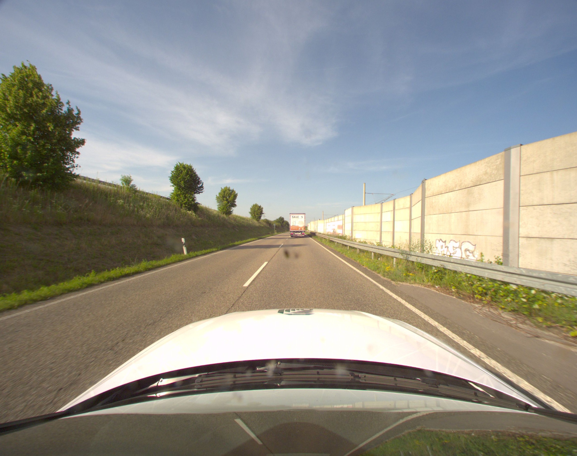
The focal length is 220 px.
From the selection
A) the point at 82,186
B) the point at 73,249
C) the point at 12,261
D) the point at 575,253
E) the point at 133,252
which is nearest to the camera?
the point at 575,253

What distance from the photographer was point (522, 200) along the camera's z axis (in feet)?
23.3

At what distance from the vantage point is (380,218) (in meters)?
22.9

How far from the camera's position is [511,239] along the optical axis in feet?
24.0

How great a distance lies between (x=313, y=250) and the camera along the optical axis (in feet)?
49.0

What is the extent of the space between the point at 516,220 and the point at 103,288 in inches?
486

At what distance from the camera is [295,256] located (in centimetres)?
1170

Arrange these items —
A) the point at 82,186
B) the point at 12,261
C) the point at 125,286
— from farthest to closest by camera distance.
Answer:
the point at 82,186, the point at 12,261, the point at 125,286

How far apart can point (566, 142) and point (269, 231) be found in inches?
2562

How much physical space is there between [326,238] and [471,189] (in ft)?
51.4

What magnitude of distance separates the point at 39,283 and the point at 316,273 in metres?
8.12

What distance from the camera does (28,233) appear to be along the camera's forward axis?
8.21m

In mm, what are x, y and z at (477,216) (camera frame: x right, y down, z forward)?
(7509, -394, 8746)

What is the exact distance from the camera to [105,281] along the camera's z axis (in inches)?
236

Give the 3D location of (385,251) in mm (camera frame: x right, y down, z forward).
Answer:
(3825, 997, 8911)

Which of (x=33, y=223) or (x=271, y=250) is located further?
(x=271, y=250)

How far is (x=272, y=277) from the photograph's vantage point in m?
6.68

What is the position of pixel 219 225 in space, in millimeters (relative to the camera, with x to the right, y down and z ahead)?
(-10245, -191, 30255)

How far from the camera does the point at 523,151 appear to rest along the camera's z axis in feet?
23.4

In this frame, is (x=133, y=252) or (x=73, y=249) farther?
(x=133, y=252)

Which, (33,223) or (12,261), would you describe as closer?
(12,261)

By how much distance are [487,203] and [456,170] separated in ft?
7.54

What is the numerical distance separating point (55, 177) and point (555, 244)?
21088mm
